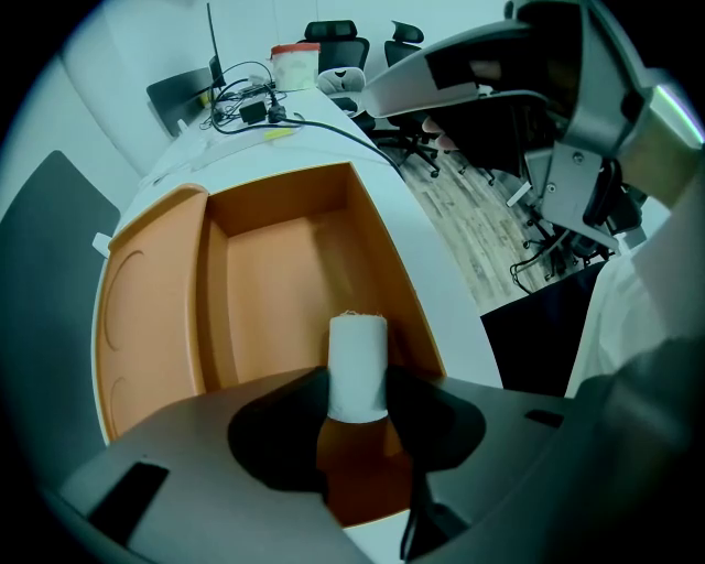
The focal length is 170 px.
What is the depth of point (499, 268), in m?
1.088
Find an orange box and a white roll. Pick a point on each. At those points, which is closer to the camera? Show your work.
Orange box: at (386, 264), depth ~ 11.5 cm
White roll: at (358, 350), depth ~ 9.3 cm
Comparison: 9.3 < 11.5
Closer to the camera: white roll
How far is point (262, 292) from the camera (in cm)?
13.5
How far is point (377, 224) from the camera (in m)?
0.111
